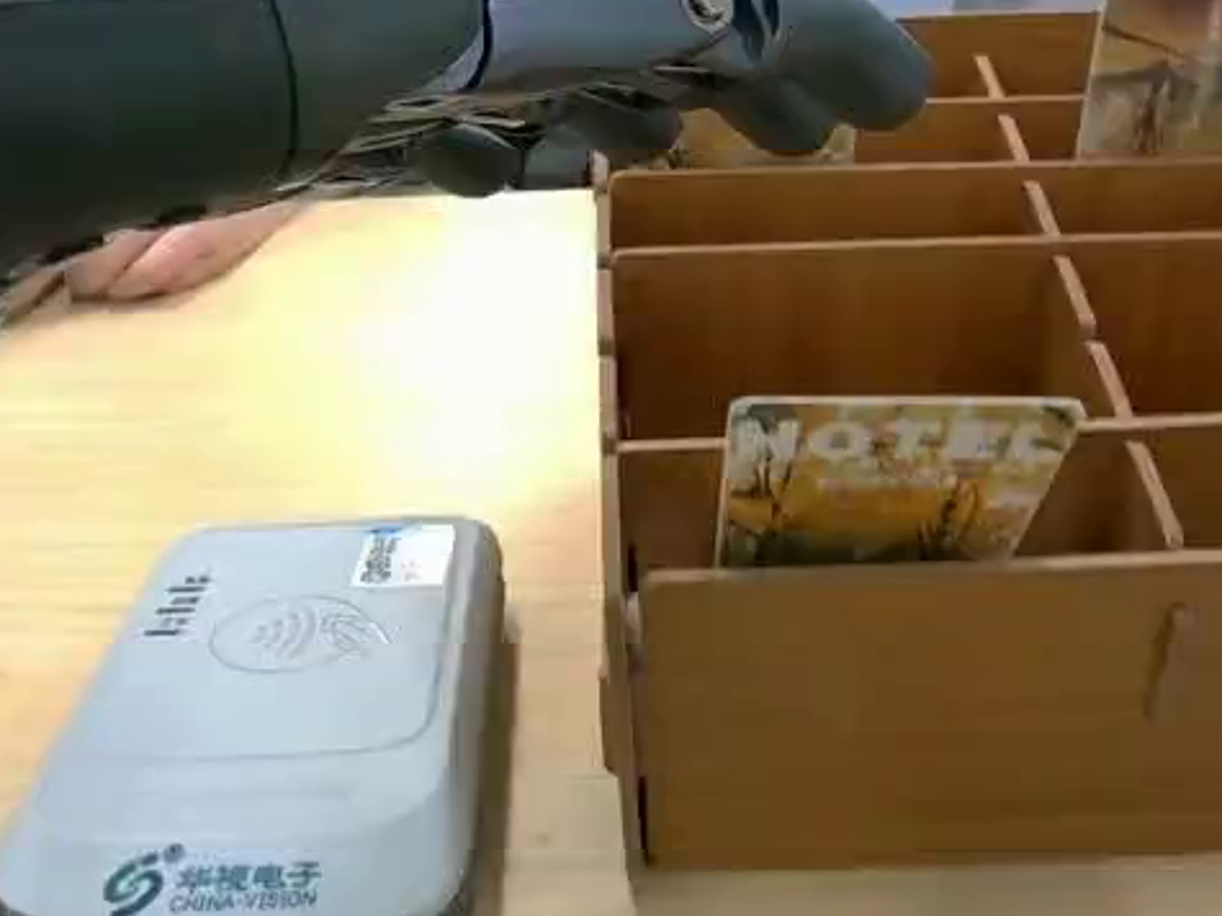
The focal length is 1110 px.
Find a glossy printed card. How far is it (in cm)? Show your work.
Pixel: (899, 482)
Endpoints: (721, 482), (1053, 482)
Size in pixels = 1053 - 721 = 332 px
Actual size ≈ 5.3 cm
Depth = focal length · actual size / size in pixels = 1110 · 5.3 / 332 = 17.7 cm
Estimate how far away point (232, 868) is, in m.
0.183
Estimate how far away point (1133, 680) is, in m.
0.194
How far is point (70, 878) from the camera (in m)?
0.181
